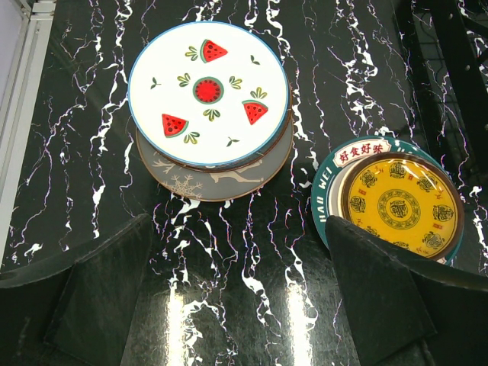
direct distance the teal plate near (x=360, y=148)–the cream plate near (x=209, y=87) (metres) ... 0.225
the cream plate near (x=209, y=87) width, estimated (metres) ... 0.204
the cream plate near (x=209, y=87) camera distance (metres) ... 0.397
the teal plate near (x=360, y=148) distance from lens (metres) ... 0.416
